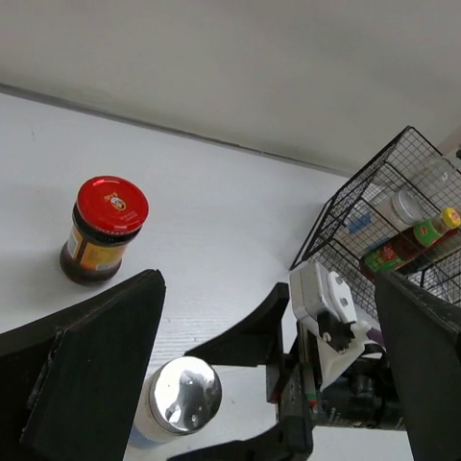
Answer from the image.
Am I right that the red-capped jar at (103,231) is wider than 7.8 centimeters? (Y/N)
N
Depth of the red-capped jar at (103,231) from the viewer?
35.3 centimeters
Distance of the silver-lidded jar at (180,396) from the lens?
28.9 centimeters
